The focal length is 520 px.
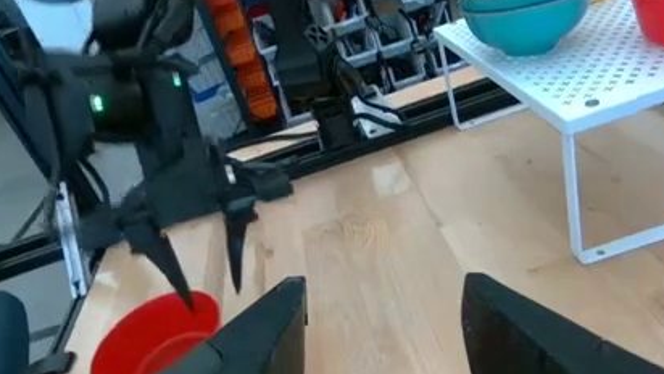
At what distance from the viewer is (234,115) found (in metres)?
3.11

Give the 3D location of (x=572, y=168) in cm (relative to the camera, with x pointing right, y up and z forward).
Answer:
(17.8, 1.3, 38.6)

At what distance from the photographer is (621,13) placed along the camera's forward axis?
1.624 ft

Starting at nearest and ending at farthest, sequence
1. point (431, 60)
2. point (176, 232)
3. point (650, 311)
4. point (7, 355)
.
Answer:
point (650, 311)
point (176, 232)
point (7, 355)
point (431, 60)

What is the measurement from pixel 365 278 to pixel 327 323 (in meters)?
0.06

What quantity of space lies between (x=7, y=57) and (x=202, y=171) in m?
0.39

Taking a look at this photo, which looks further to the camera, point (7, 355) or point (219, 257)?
point (7, 355)

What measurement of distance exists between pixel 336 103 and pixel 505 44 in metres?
0.27

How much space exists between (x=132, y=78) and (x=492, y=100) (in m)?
0.49

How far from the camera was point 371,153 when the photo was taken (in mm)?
718

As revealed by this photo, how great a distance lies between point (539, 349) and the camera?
0.235 ft

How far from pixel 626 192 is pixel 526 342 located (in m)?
0.48

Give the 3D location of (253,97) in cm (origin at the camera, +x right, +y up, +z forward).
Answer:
(-44.1, 50.1, 296.3)

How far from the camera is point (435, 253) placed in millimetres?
495

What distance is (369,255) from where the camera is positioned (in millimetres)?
524

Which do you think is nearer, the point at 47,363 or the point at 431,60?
the point at 47,363

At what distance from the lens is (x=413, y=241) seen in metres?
0.52

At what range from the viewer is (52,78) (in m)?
0.34

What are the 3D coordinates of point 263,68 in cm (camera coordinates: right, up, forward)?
(-37.3, 64.0, 285.9)

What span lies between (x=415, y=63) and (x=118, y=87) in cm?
218.5

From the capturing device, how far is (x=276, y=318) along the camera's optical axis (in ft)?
0.27

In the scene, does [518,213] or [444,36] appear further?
[444,36]

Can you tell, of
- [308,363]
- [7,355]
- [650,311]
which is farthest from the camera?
[7,355]
